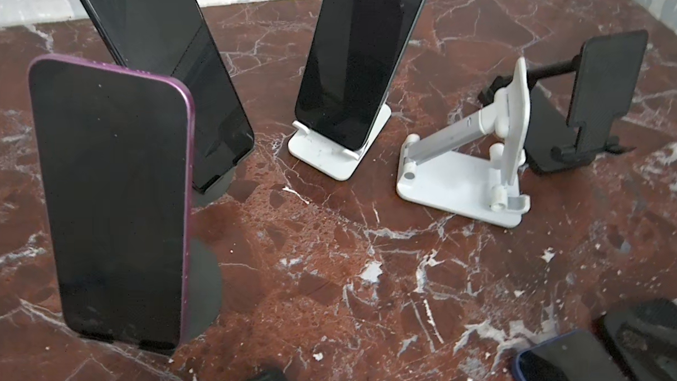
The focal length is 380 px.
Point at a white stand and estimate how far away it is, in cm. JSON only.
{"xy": [464, 184], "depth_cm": 34.2}
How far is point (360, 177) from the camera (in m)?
0.348
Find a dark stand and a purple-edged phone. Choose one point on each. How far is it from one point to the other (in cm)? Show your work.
Dark stand: pixel (564, 140), depth ~ 34.6 cm
Purple-edged phone: pixel (115, 117), depth ~ 16.3 cm
Difference across the image ~ 33.3 cm
Depth difference = 34.6 - 16.3 = 18.3 cm
Total distance = sqrt(difference across the image**2 + depth difference**2) = sqrt(33.3**2 + 18.3**2) = 38.0 cm
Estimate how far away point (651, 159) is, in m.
0.393
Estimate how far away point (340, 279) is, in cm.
29.5
